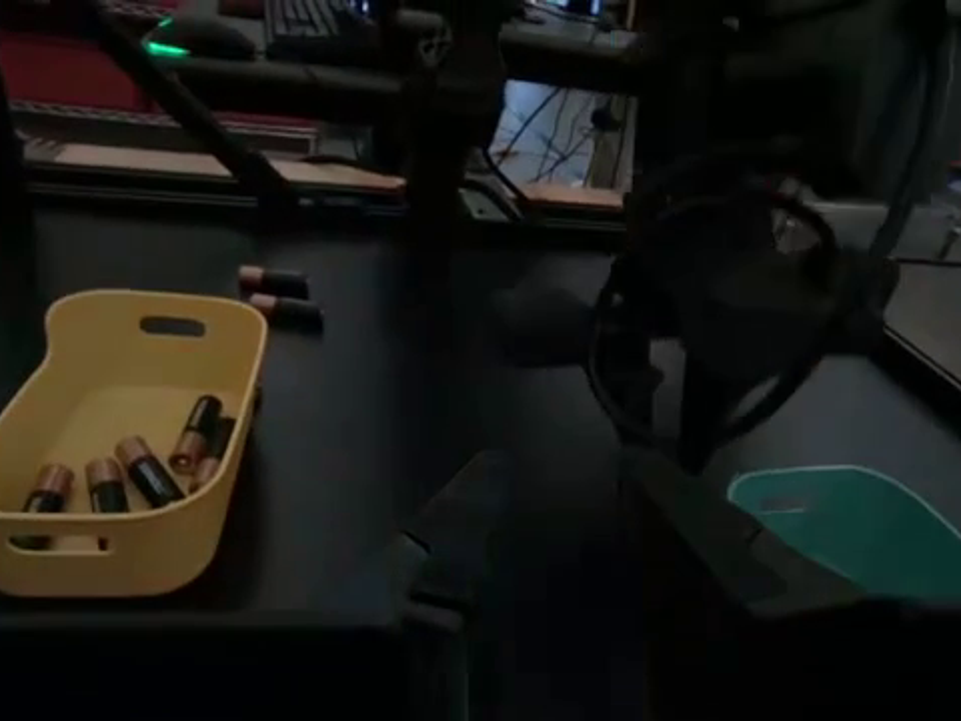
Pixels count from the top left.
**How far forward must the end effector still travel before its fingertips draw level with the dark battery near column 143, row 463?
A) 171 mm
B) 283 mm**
A)

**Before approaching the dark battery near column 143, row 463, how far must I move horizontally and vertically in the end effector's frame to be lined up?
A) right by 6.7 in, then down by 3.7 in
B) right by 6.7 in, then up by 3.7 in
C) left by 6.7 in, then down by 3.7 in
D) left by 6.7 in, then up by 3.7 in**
C)

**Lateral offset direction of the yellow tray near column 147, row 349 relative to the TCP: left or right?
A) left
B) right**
A)

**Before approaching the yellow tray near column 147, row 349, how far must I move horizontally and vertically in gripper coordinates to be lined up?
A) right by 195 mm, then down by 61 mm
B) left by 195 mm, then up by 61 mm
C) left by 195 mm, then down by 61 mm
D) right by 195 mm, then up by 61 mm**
C)

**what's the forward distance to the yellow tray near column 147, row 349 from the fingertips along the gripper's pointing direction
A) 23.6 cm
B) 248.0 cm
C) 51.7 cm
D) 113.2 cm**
A)

